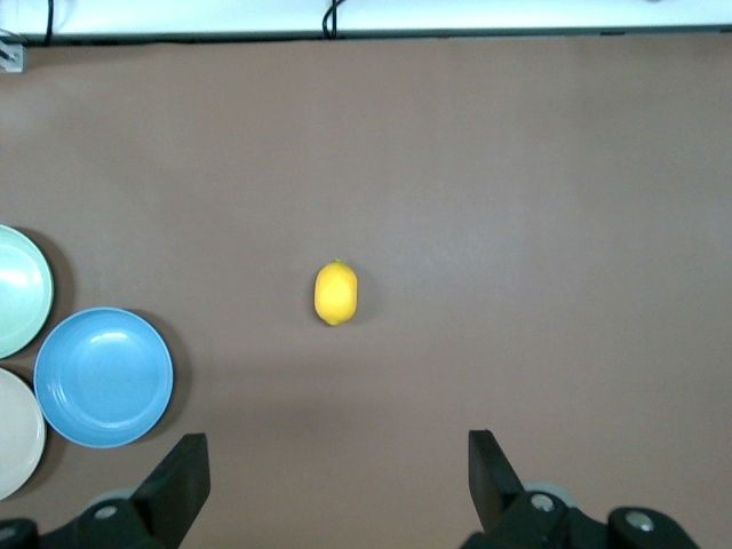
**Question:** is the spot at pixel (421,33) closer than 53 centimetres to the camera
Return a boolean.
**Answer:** false

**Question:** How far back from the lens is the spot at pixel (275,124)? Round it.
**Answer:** That's 66 centimetres.

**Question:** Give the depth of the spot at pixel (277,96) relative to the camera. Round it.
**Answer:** Maybe 66 centimetres.

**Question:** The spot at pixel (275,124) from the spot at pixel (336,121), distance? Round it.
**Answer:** I get 9 centimetres.

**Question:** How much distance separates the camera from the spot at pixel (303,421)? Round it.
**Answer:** Close to 64 centimetres.

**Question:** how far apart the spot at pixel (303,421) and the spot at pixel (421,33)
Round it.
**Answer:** Around 61 centimetres, point to point.

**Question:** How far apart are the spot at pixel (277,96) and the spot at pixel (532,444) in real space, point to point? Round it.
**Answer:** Somewhere around 64 centimetres.

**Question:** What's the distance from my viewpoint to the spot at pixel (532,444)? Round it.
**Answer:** 64 centimetres from the camera.

